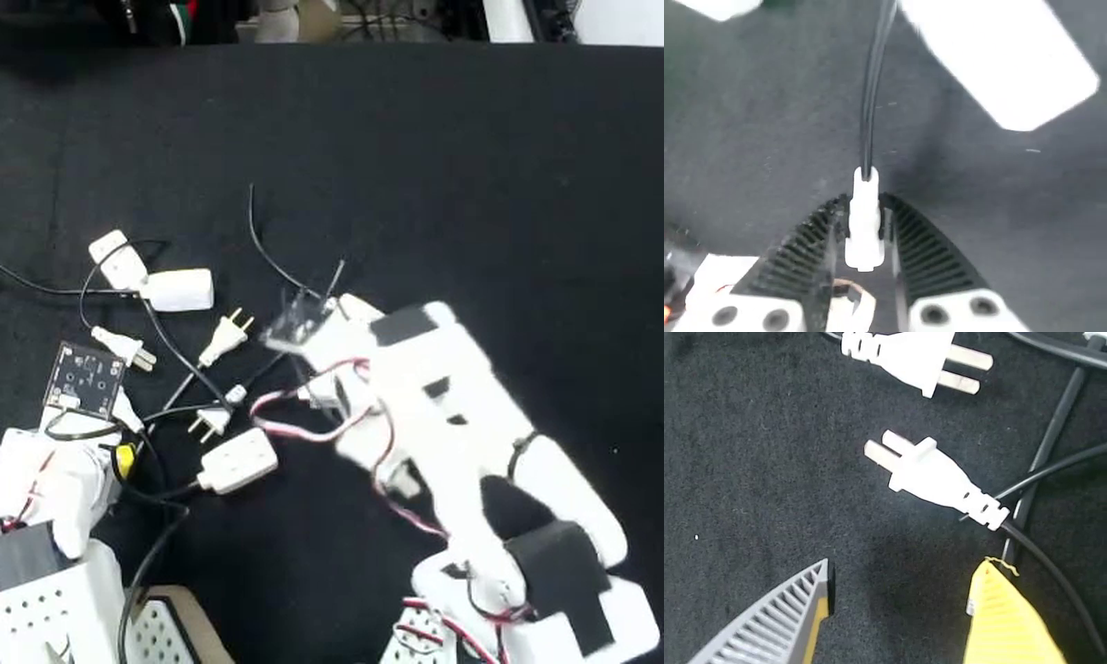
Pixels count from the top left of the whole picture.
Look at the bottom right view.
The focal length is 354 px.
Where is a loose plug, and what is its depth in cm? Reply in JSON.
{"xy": [932, 477], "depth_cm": 12.1}
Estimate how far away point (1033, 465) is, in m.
0.125
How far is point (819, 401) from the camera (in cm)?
15.9
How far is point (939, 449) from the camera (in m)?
0.139
